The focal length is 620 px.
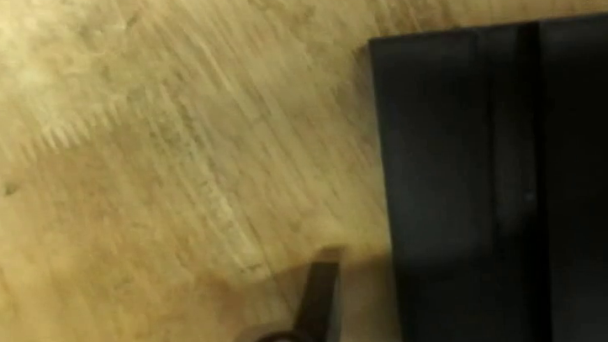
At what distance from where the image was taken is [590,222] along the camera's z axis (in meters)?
0.14

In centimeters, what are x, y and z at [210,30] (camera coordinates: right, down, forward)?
(-2.2, -3.4, 15.6)

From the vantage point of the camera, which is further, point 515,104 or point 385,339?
point 385,339

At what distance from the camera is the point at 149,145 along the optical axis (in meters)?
0.17

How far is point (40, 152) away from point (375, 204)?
0.287 feet

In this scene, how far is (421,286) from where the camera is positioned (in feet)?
0.48

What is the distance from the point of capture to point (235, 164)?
0.16 metres

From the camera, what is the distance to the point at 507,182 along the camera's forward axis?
5.51 inches

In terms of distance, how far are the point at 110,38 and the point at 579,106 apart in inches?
4.44

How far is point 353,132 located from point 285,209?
2.7 centimetres

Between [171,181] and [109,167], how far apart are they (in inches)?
0.65

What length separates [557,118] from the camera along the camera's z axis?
0.13m

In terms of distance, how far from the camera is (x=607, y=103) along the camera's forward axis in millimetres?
129

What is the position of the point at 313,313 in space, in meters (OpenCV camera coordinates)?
(0.002, 0.030, 0.128)

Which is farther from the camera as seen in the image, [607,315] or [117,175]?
[117,175]

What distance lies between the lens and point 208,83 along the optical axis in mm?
159

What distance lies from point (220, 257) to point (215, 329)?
2.2 centimetres

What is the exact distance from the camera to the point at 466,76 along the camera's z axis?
0.13 metres

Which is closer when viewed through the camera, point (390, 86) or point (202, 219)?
point (390, 86)

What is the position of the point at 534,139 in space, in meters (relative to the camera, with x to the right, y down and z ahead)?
(0.053, -0.008, 0.138)
